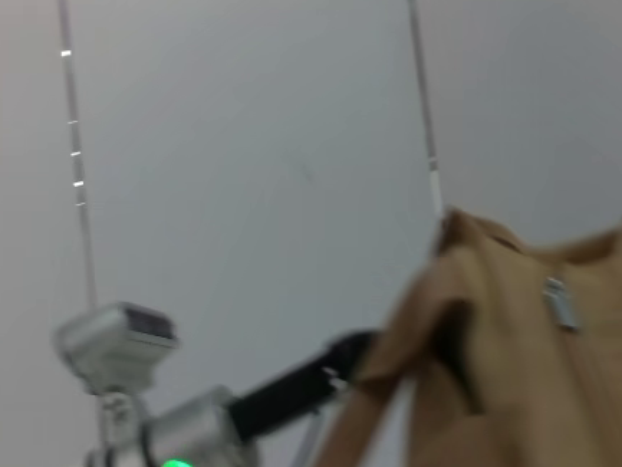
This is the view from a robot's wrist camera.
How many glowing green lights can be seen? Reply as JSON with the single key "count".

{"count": 1}

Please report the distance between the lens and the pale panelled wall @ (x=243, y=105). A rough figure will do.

92 centimeters.

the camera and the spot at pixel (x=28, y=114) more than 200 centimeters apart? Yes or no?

No.

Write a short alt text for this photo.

Blurry robot arm beside a tan zippered item

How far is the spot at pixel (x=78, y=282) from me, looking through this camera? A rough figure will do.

90 centimeters.

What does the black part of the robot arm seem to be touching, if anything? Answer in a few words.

A tan fabric item, possibly a bag

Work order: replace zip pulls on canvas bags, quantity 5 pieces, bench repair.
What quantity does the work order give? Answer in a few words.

5 pieces

